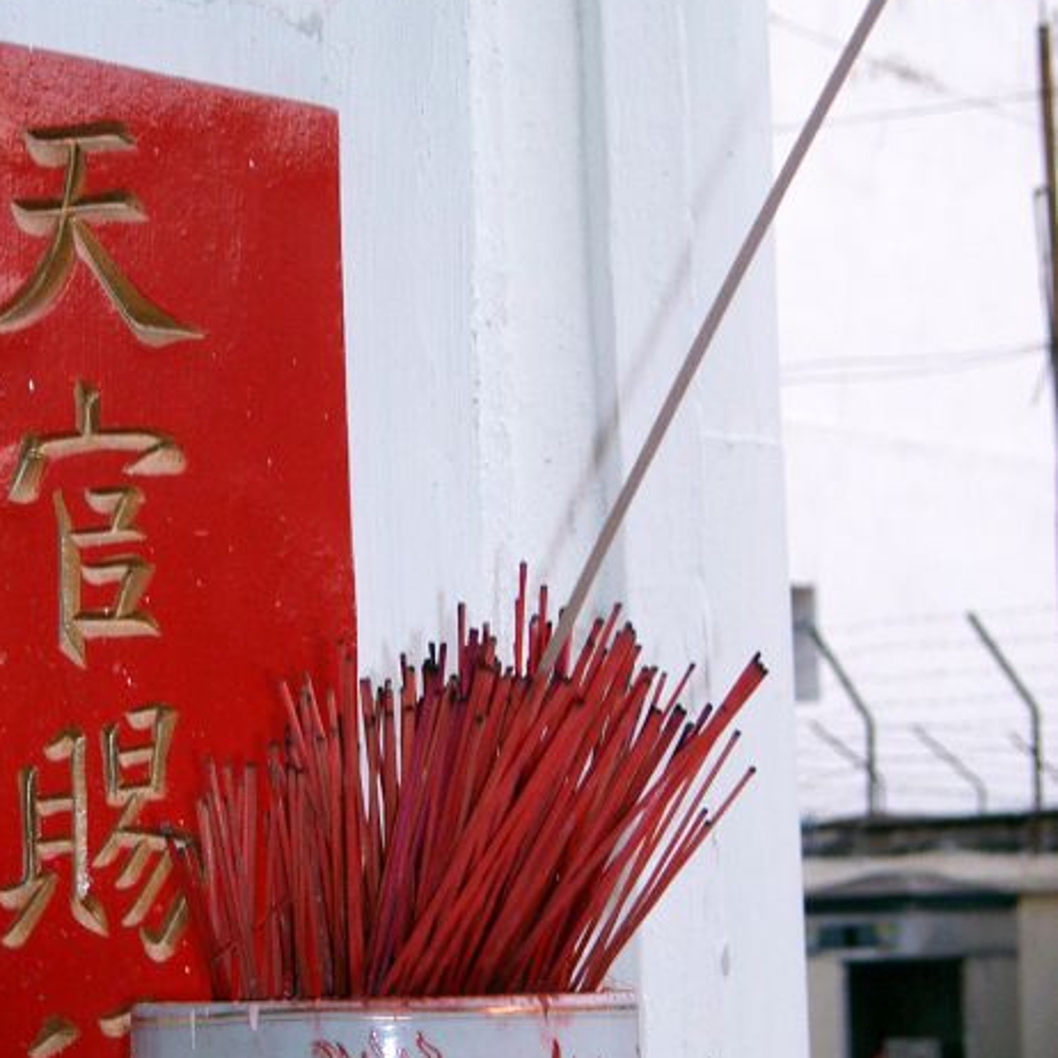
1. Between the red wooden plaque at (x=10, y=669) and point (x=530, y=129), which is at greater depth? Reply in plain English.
Of the red wooden plaque at (x=10, y=669) and point (x=530, y=129), the one with the larger depth is point (x=530, y=129).
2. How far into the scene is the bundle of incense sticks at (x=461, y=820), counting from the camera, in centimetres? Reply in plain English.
Looking through the camera, the bundle of incense sticks at (x=461, y=820) is about 108.1 cm away.
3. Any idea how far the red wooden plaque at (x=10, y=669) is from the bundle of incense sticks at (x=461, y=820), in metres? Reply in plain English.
distance from the red wooden plaque at (x=10, y=669) to the bundle of incense sticks at (x=461, y=820) is roughly 0.205 m
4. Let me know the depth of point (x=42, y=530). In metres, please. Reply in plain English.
Seen from the camera, point (x=42, y=530) lies at a depth of 1.227 m.
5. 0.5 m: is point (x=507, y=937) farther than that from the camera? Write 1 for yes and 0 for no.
1
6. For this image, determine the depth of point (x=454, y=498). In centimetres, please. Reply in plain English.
The range from the camera to point (x=454, y=498) is 137.5 cm.
